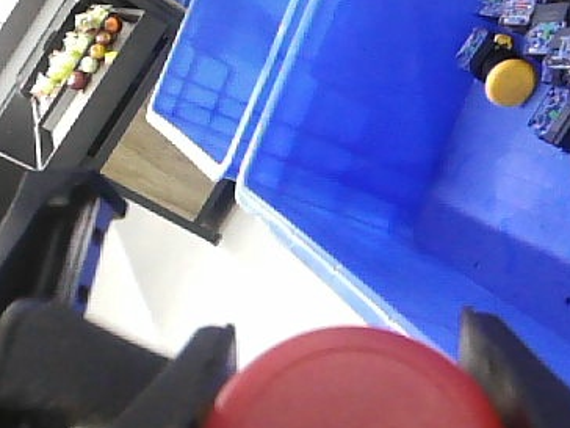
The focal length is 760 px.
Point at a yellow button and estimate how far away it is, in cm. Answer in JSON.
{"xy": [511, 83], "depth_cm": 57.0}
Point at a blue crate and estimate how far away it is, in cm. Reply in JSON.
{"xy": [417, 193], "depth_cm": 65.3}
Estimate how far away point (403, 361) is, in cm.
9.5
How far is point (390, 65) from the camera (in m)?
0.62
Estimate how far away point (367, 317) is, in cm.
36.7
